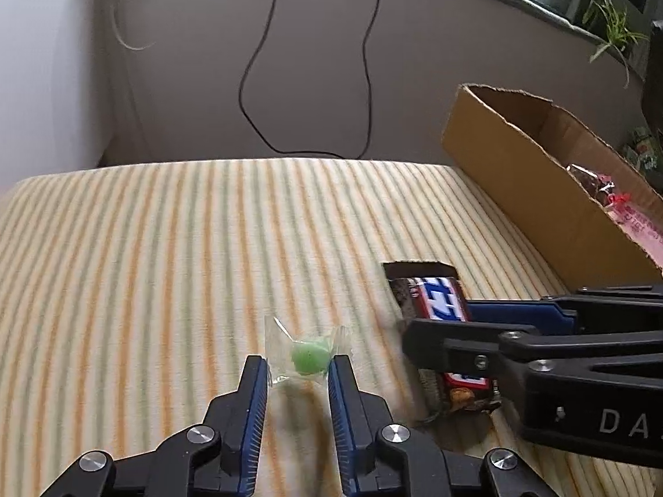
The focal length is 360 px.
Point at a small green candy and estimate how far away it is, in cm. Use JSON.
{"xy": [309, 356], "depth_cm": 12.2}
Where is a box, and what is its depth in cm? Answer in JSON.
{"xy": [512, 141], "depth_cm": 19.1}
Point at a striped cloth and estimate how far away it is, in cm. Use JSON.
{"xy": [112, 301], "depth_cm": 14.4}
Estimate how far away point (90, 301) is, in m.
0.142
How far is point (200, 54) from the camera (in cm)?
40.4
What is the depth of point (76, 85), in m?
0.319
